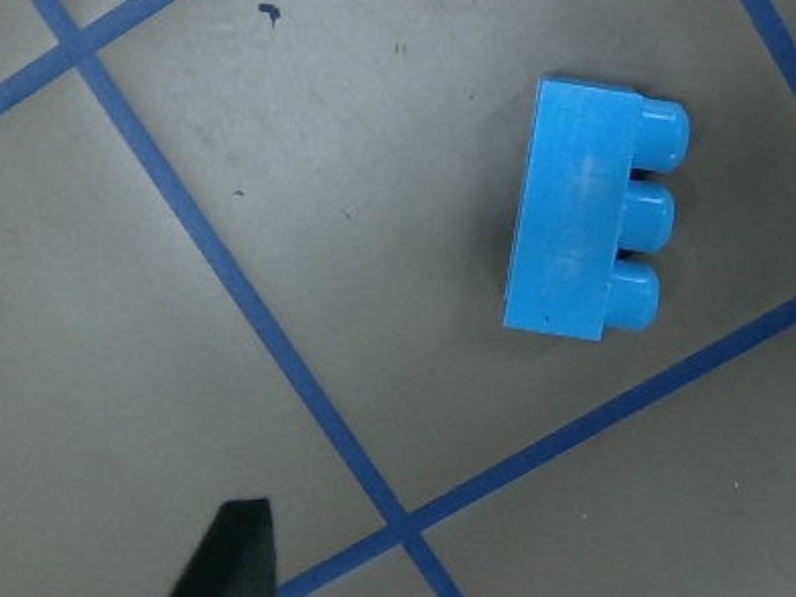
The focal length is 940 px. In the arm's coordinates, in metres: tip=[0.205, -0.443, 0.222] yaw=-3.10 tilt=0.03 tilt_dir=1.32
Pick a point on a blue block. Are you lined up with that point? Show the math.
Blue block: pixel (600, 135)
Spot straight below the gripper: (536, 251)
Error right in the image ≈ 0.023 m
Error up in the image ≈ 0.044 m
Image right, in the arm's axes = (cos(yaw), sin(yaw)) = (cos(-3.10), sin(-3.10)) = (-0.999, -0.042)
Image up, in the arm's axes = (-sin(yaw), cos(yaw)) = (0.042, -0.999)
Move = error right × image right + error up × image up = 0.023 × (-0.999, -0.042) + 0.044 × (0.042, -0.999) = (-0.021, -0.045) m
Target = tip + move = (0.205, -0.443) + (-0.021, -0.045) = (0.184, -0.488) m
Length of the move = √((-0.021)² + (-0.045)²) = 0.050 m
Lined up (within 0.02 m)? 0.050 ≥ 0.02, so no
